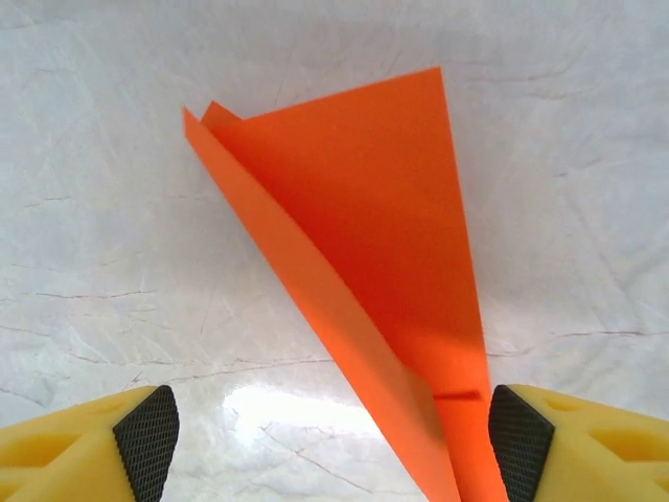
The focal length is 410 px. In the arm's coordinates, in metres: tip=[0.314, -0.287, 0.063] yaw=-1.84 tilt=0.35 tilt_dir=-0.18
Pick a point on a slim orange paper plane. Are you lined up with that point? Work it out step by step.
Slim orange paper plane: pixel (340, 182)
Going straight down, the gripper lands at: (335, 343)
Offset right in the picture ~ 0.001 m
Offset up in the picture ~ 0.053 m
Picture right, in the arm's axes = (cos(yaw), sin(yaw)) = (cos(-1.84), sin(-1.84)) = (-0.266, -0.964)
Picture up, in the arm's axes = (-sin(yaw), cos(yaw)) = (0.964, -0.266)
Move = offset right * picture right + offset up * picture up = 0.001 * (-0.266, -0.964) + 0.053 * (0.964, -0.266) = (0.051, -0.015) m
Target = tip + move = (0.314, -0.287) + (0.051, -0.015) = (0.365, -0.302) m
Distance to move = sqrt(0.051**2 + (-0.015)**2) = 0.053 m
Lined up (within 0.02 m)? 0.053 >= 0.02, so no
